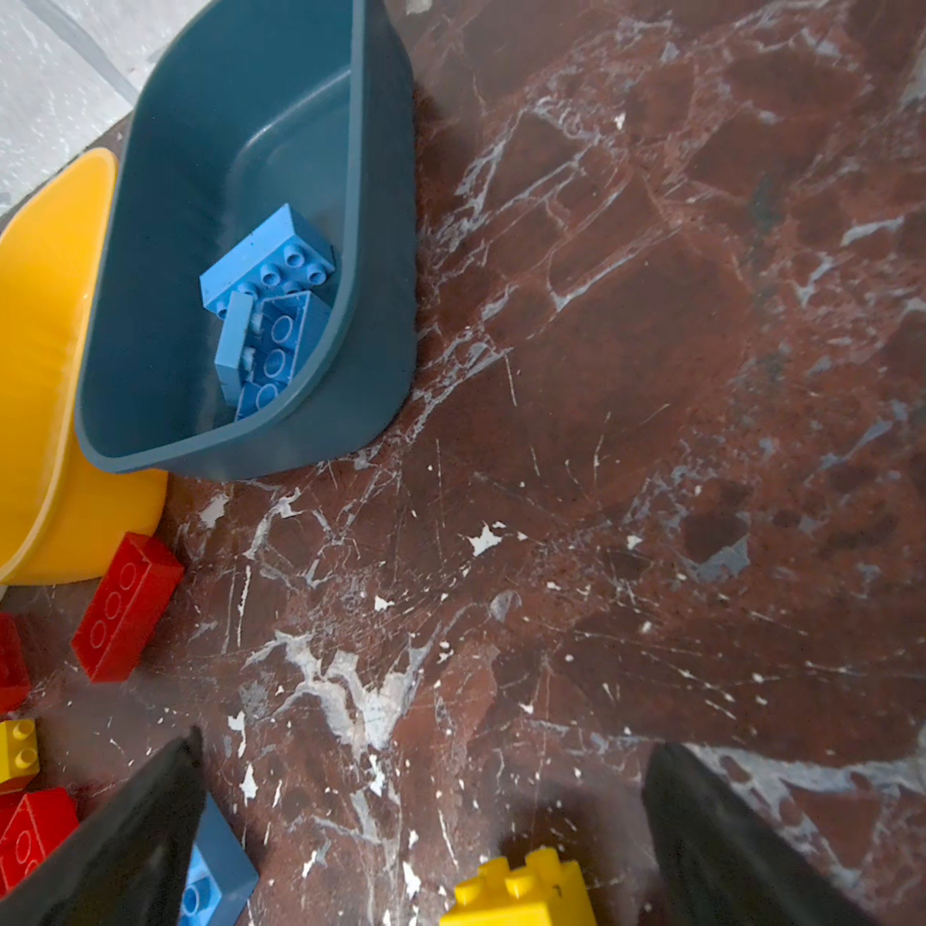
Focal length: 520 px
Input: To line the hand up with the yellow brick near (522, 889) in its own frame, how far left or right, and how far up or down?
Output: right: 2.9 cm, then down: 6.6 cm
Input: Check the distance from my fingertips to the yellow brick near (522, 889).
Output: 7.3 cm
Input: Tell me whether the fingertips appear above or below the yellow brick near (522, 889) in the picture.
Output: above
